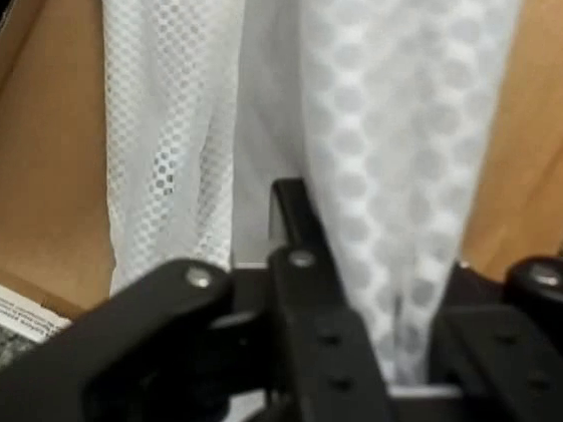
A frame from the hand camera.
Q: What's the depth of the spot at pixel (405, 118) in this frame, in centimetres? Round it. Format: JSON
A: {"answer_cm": 13}
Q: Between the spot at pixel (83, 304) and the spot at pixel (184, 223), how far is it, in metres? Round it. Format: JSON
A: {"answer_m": 0.11}
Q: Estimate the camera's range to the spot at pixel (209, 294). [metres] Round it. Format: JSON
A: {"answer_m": 0.12}
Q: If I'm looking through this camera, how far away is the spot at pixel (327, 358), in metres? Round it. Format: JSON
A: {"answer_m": 0.10}
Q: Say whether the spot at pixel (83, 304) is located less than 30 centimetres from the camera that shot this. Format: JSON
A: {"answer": false}
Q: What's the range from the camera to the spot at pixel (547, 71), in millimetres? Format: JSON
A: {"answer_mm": 443}
